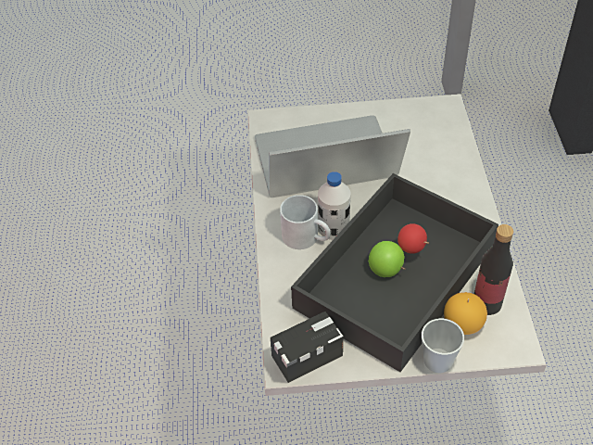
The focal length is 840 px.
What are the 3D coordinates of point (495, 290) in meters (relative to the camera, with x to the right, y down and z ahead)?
(0.387, 0.133, 1.631)

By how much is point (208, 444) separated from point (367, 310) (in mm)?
873

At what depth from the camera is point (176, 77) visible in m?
3.391

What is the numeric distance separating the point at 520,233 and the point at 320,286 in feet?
4.191

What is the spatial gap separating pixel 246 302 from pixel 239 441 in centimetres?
47.4

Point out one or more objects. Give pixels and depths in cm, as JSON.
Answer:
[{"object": "box", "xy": [307, 346], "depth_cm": 157.8}, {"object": "bottle", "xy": [334, 205], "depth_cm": 174.8}]

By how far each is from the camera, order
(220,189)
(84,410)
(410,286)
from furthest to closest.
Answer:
(220,189), (84,410), (410,286)

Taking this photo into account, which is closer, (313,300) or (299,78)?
(313,300)

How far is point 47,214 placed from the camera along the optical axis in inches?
115.27

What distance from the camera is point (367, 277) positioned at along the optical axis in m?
1.762

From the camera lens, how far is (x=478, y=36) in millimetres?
3507

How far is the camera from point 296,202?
1.817 meters

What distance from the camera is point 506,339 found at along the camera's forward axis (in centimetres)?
165.7

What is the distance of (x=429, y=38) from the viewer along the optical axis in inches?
138.13

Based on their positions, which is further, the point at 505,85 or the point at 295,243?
the point at 505,85

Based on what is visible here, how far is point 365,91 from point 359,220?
159.9cm

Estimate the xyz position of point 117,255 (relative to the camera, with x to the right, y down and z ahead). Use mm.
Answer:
(-599, 110, 2800)

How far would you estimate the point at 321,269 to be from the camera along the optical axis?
1.734 meters
